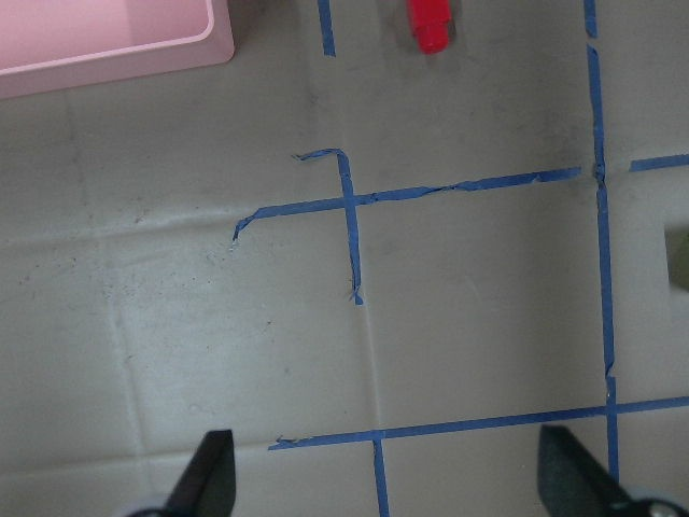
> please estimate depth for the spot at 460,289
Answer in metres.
Maybe 0.493 metres.
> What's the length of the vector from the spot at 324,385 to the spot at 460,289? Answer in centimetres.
It comes to 16.8 centimetres.
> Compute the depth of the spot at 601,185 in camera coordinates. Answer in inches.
Roughly 18.7 inches from the viewpoint.
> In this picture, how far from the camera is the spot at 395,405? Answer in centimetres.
The spot at 395,405 sits about 51.2 centimetres away.
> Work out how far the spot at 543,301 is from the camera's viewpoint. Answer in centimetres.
Somewhere near 49.3 centimetres.
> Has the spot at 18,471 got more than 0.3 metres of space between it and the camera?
yes
